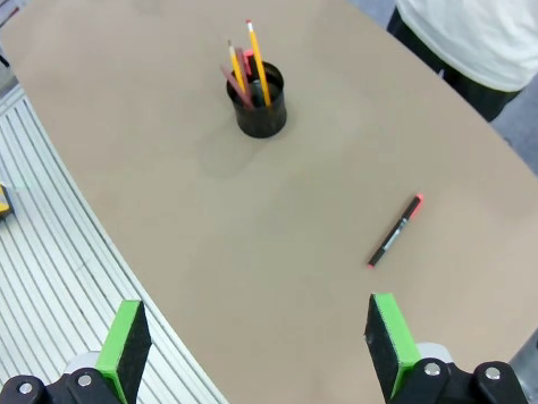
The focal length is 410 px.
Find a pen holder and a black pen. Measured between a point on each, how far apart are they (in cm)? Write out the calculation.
Pen holder: at (262, 120), depth ≈ 60.1 cm
Black pen: at (413, 208), depth ≈ 58.0 cm
Offset across the image ≈ 25.8 cm
Depth offset = 60.1 − 58.0 = 2.1 cm
Total distance = √(offset across the image² + depth offset²) = √(25.8² + 2.1²) = 25.9 cm
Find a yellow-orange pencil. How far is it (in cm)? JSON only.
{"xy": [257, 55], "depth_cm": 56.0}
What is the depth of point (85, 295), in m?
0.75
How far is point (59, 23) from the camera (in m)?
0.80
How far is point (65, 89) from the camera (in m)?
0.74
